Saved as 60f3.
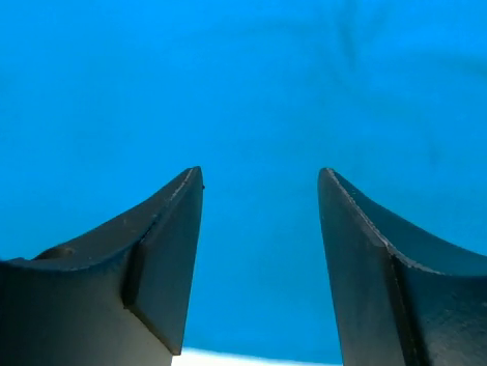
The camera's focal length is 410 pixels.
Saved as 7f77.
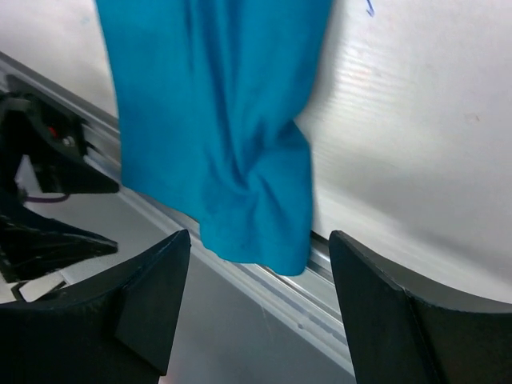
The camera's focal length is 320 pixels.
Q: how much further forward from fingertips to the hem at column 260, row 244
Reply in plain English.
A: Only counting the approach direction, the hem at column 260, row 244 is forward of the fingertip plane by 0.037 meters.
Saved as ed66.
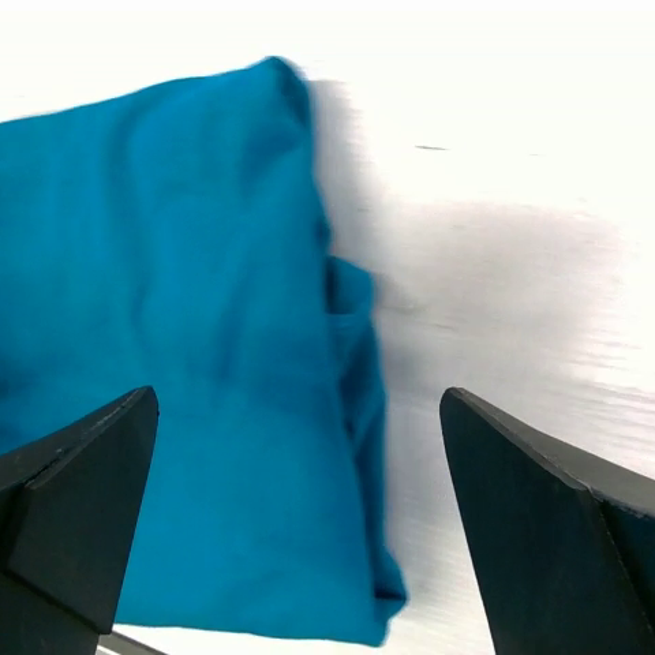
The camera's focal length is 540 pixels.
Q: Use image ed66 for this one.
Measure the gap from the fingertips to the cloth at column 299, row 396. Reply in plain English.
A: The cloth at column 299, row 396 sits 0.065 meters from the gripper's fingertips.
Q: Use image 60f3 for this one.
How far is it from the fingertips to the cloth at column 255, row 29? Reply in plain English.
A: The gap between the jaw tips and the cloth at column 255, row 29 is about 0.177 meters.
